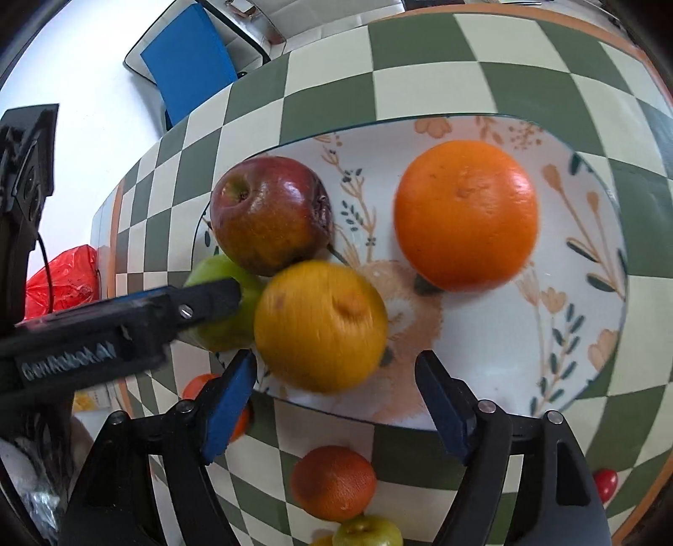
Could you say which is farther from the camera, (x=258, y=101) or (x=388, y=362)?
(x=258, y=101)

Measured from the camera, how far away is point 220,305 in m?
0.115

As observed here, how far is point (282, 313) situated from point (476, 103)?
17.0cm

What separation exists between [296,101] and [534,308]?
223 millimetres

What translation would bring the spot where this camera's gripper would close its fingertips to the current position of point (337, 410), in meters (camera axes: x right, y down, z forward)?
(0.000, 0.033, 0.003)

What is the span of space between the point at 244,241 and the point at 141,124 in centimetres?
101.9

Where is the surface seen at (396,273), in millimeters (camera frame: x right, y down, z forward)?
(33, -6, 137)

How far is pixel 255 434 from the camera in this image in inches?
7.79

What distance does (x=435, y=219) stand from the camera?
8.3 centimetres

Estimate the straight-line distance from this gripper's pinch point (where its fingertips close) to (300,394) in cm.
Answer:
4.0

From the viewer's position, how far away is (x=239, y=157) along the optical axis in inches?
7.91

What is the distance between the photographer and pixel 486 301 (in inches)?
4.57

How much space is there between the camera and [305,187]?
11.6 cm

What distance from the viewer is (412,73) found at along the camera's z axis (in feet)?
0.436

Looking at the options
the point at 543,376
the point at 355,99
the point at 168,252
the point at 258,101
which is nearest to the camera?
the point at 543,376

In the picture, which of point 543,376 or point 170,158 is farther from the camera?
point 170,158

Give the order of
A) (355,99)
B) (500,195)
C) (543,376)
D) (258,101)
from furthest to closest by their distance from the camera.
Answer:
(258,101)
(355,99)
(543,376)
(500,195)

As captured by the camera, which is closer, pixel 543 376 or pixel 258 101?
pixel 543 376

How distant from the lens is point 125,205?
0.339m

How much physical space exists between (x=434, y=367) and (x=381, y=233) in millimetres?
79

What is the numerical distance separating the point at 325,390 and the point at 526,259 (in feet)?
0.319

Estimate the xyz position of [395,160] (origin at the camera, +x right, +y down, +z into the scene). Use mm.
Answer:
(33, -69, 128)

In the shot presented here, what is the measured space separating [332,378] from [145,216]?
356mm

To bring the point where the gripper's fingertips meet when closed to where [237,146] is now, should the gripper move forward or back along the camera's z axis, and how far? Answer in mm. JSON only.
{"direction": "forward", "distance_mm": 74}

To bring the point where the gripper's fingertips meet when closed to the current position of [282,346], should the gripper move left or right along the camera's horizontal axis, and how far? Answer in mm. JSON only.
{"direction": "left", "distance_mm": 21}

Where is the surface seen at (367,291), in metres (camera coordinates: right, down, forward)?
(0.013, 0.002, 0.104)

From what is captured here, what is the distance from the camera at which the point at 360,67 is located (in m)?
0.149
